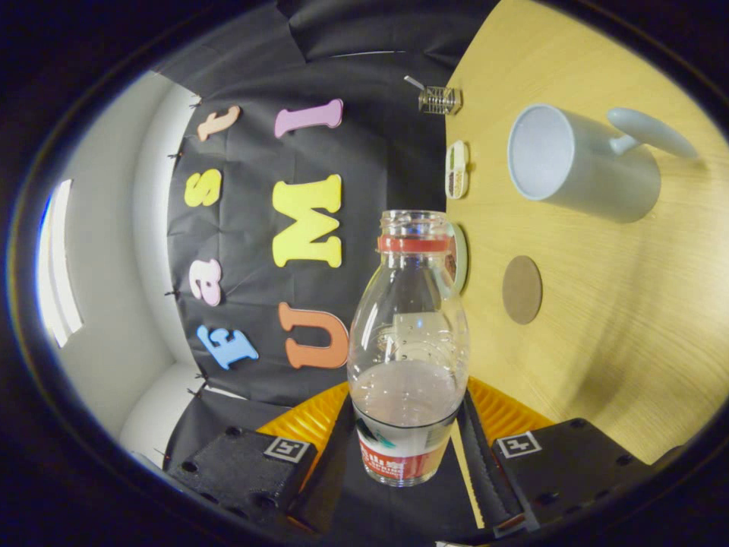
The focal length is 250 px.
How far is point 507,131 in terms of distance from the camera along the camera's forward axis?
0.277m

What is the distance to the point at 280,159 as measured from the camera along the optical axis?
830mm

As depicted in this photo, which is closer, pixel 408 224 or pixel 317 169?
pixel 408 224

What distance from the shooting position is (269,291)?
3.040ft

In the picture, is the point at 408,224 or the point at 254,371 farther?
the point at 254,371

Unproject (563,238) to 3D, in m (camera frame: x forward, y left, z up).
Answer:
(0.200, -0.216, 0.047)

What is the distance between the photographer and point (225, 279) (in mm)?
948

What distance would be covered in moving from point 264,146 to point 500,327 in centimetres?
108.3

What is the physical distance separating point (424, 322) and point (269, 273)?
3.015 ft

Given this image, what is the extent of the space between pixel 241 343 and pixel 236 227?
576 mm

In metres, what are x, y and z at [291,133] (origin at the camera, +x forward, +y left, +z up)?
(0.800, 0.325, 0.643)

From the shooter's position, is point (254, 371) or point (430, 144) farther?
point (254, 371)

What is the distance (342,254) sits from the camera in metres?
0.864

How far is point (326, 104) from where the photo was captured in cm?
75.3

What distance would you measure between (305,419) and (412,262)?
9.3cm

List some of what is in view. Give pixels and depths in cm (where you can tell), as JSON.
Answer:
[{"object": "wooden table", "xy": [632, 319]}, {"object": "round brown coaster", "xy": [521, 289], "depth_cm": 29.6}, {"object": "clear plastic bottle", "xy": [409, 342]}, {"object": "white mug", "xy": [578, 164], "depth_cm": 7.9}]

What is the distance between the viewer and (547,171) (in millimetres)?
109

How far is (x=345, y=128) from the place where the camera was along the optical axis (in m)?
0.774
